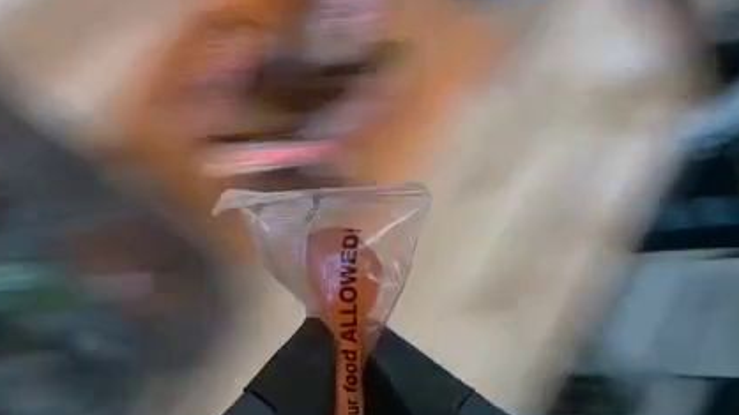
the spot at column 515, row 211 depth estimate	50 cm
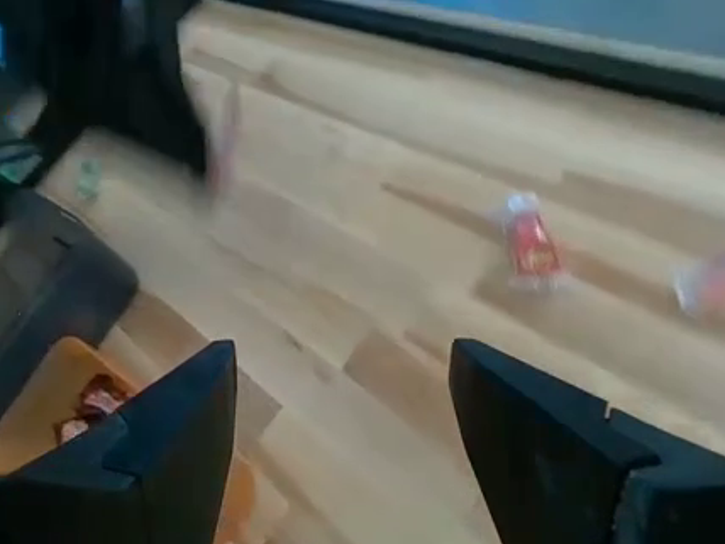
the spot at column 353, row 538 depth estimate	33 cm
